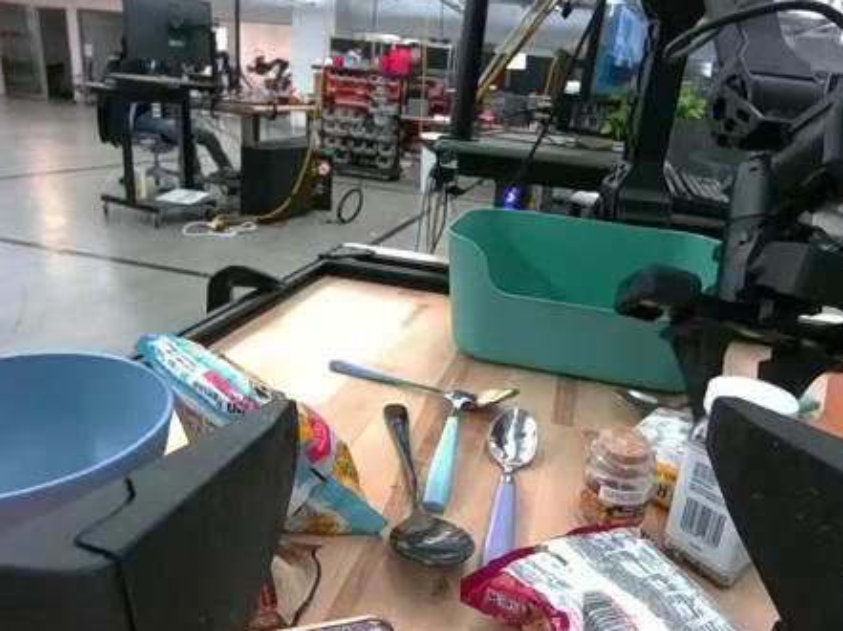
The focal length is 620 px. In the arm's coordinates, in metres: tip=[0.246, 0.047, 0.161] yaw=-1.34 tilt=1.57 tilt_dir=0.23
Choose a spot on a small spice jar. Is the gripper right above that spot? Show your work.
Small spice jar: pixel (620, 469)
Spot straight below the gripper: below the picture
Error right in the picture ≈ 0.101 m
Error up in the picture ≈ 0.211 m
Picture right, in the arm's axes = (cos(yaw), sin(yaw)) = (cos(-1.34), sin(-1.34)) = (0.229, -0.973)
Picture up, in the arm's axes = (-sin(yaw), cos(yaw)) = (0.973, 0.229)
Move = error right * picture right + error up * picture up = 0.101 * (0.229, -0.973) + 0.211 * (0.973, 0.229) = (0.228, -0.050) m
New position = tip + move = (0.246, 0.047) + (0.228, -0.050) = (0.474, -0.003) m
Distance to move = sqrt(0.228^2 + (-0.050)^2) = 0.233 m
Lined up (within 0.02 m)? 0.233 >= 0.02, so no
